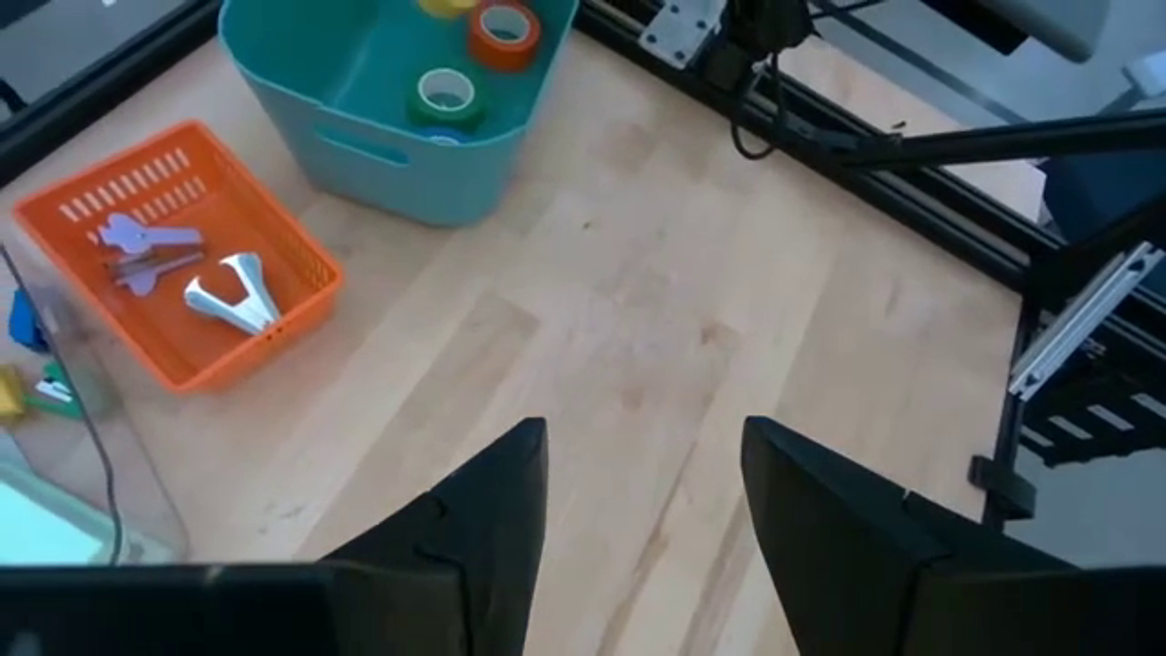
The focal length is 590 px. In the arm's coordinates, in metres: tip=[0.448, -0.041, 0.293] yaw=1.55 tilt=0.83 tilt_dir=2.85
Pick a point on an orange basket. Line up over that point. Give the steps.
Orange basket: pixel (110, 190)
Spot straight below the gripper: (476, 562)
Gap right in the picture ≈ -0.246 m
Gap up in the picture ≈ 0.209 m
Picture right, in the arm's axes = (cos(yaw), sin(yaw)) = (cos(1.55), sin(1.55)) = (0.021, 1.000)
Picture up, in the arm's axes = (-sin(yaw), cos(yaw)) = (-1.000, 0.021)
Move = gap right * picture right + gap up * picture up = -0.246 * (0.021, 1.000) + 0.209 * (-1.000, 0.021) = (-0.214, -0.242) m
Target = tip + move = (0.448, -0.041) + (-0.214, -0.242) = (0.234, -0.283) m
Distance to move = sqrt((-0.214)^2 + (-0.242)^2) = 0.323 m
Lined up already (within 0.02 m)? 0.323 >= 0.02, so no
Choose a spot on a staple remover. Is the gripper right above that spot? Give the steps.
Staple remover: pixel (252, 312)
Spot straight below the gripper: (476, 562)
Gap right in the picture ≈ -0.154 m
Gap up in the picture ≈ 0.145 m
Picture right, in the arm's axes = (cos(yaw), sin(yaw)) = (cos(1.55), sin(1.55)) = (0.021, 1.000)
Picture up, in the arm's axes = (-sin(yaw), cos(yaw)) = (-1.000, 0.021)
Move = gap right * picture right + gap up * picture up = -0.154 * (0.021, 1.000) + 0.145 * (-1.000, 0.021) = (-0.148, -0.151) m
Target = tip + move = (0.448, -0.041) + (-0.148, -0.151) = (0.300, -0.192) m
Distance to move = sqrt((-0.148)^2 + (-0.151)^2) = 0.211 m
Lined up (within 0.02 m)? 0.211 >= 0.02, so no
